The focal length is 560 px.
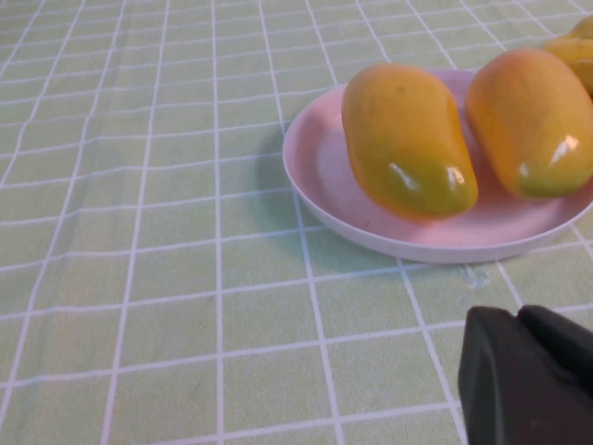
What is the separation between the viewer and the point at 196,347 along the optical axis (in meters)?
0.269

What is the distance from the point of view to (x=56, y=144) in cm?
41.8

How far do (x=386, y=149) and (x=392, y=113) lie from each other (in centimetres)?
2.5

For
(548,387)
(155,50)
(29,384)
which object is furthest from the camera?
(155,50)

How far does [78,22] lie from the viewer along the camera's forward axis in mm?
595

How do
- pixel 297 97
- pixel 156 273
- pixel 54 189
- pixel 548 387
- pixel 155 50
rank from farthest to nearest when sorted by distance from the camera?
1. pixel 155 50
2. pixel 297 97
3. pixel 54 189
4. pixel 156 273
5. pixel 548 387

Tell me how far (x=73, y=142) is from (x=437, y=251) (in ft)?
0.927

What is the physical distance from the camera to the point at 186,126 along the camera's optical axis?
42.2 cm

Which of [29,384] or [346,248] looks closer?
[29,384]

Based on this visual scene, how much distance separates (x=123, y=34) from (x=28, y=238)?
0.976 feet

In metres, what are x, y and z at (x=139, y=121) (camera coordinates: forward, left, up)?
(0.432, 0.118, 0.083)

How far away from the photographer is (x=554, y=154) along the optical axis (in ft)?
0.929

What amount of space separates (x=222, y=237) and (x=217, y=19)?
0.333 m

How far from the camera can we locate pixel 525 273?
0.941ft

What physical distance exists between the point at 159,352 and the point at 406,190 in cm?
14.5

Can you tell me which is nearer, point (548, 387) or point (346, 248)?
point (548, 387)

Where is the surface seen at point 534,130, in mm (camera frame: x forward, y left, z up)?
(292, -125, 52)

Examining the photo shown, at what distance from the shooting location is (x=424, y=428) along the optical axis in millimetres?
230

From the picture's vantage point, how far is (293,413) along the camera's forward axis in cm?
24.0

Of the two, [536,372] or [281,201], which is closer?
[536,372]

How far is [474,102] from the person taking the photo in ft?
1.099

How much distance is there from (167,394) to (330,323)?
0.271 ft

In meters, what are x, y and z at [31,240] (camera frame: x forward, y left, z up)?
(0.339, 0.157, -0.006)
